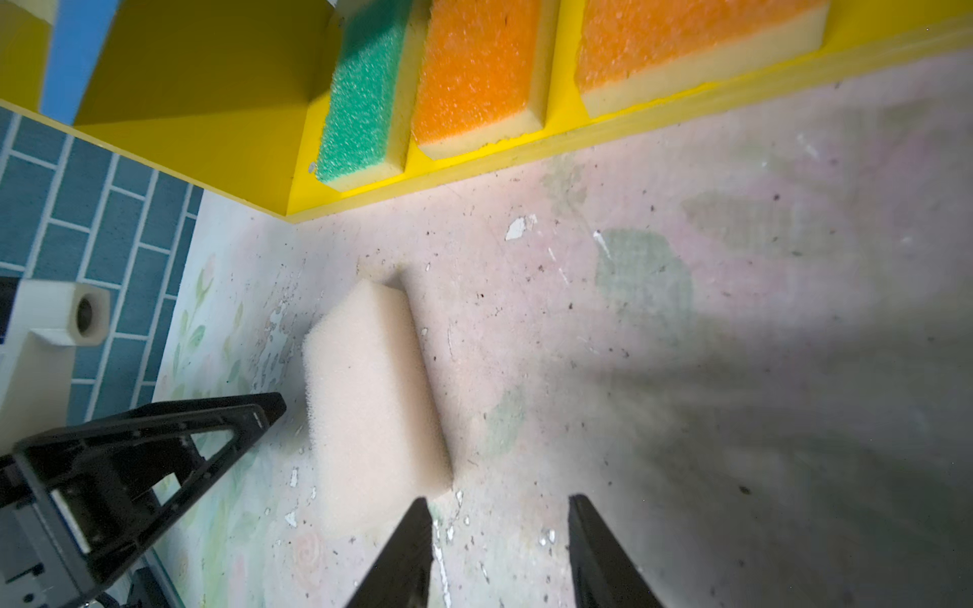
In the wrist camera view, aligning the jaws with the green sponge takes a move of 6.7cm left and 12.6cm up.
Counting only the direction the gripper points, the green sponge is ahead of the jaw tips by 19.3cm.
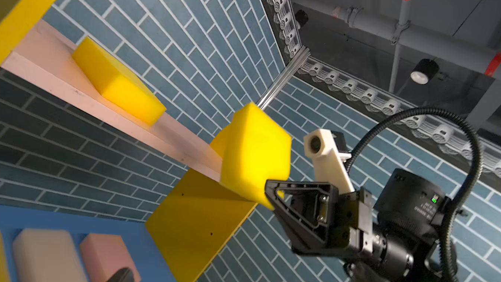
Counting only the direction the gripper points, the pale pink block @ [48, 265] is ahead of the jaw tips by 17.2cm.
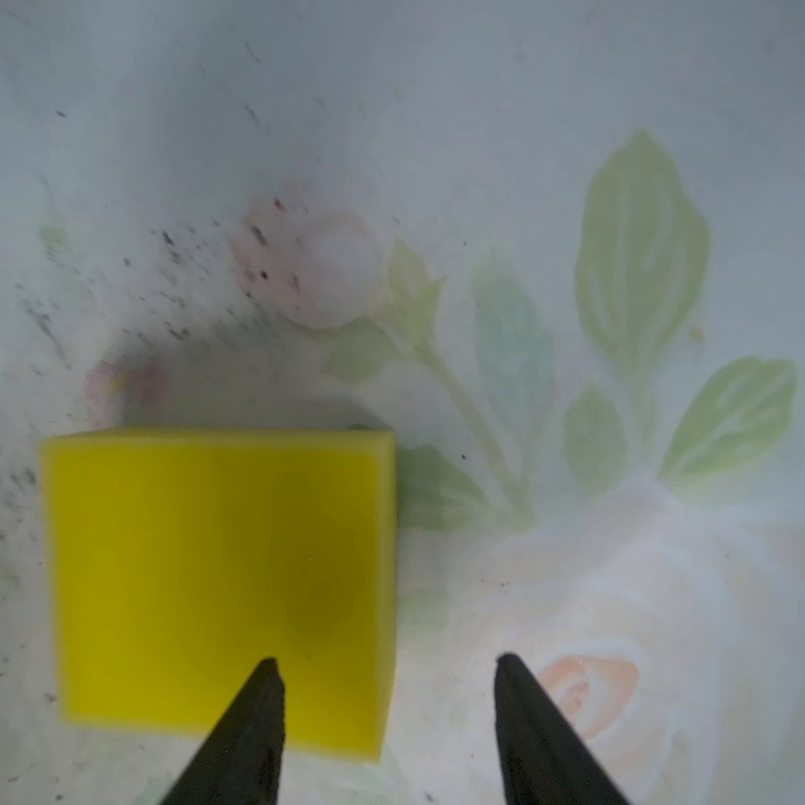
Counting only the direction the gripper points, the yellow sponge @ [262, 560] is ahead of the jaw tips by 1.5cm.
